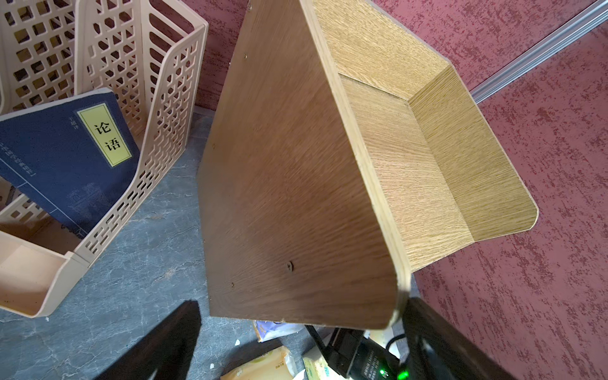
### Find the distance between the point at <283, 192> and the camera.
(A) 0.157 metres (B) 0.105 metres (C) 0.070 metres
A

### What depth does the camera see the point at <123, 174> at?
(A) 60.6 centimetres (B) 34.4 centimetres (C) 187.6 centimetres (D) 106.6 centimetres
B

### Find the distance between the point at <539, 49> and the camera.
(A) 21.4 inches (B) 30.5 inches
A

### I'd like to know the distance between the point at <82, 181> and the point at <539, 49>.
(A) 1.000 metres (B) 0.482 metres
A

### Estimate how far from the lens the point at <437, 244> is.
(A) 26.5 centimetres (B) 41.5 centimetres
A

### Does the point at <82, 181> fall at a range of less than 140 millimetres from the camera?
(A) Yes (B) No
B

